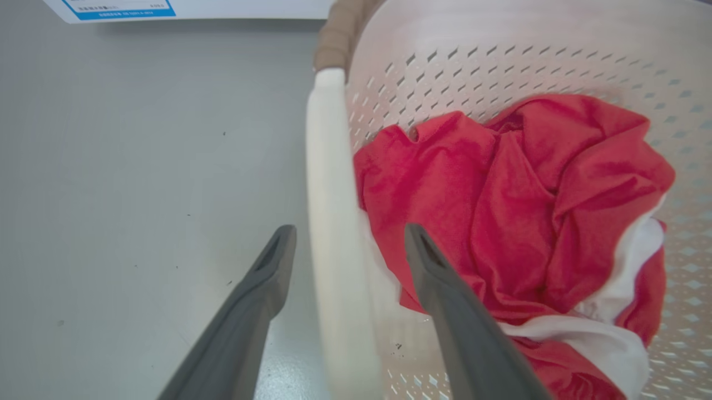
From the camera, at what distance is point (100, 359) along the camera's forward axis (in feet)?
0.586

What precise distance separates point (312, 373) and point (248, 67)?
0.246 metres

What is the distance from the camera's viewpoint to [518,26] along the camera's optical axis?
135 mm

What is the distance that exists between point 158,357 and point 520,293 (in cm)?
25.1

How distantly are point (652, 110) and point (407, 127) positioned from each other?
0.179m

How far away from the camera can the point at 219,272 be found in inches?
7.84

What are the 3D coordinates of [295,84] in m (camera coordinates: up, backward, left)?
(0.089, -0.228, 0.049)

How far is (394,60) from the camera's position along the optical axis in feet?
0.434

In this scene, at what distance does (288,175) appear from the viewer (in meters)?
0.216

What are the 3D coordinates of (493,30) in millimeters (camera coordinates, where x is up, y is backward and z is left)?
(81, -134, -70)

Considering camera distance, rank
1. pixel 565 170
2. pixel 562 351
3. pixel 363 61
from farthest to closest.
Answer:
pixel 565 170, pixel 562 351, pixel 363 61

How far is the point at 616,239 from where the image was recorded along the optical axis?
0.461ft

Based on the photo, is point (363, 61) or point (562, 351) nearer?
point (363, 61)

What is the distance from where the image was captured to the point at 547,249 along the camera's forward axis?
0.551 ft

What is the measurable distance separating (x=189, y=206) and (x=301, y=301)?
110mm

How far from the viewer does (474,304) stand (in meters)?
0.066

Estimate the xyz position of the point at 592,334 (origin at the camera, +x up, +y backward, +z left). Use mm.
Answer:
(-74, -132, -122)

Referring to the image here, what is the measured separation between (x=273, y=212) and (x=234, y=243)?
0.036 metres

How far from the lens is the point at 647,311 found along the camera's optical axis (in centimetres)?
14.2

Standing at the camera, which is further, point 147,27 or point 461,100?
point 147,27

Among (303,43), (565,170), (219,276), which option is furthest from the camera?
(303,43)

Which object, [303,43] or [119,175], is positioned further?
[303,43]

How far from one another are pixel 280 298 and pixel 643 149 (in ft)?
0.733
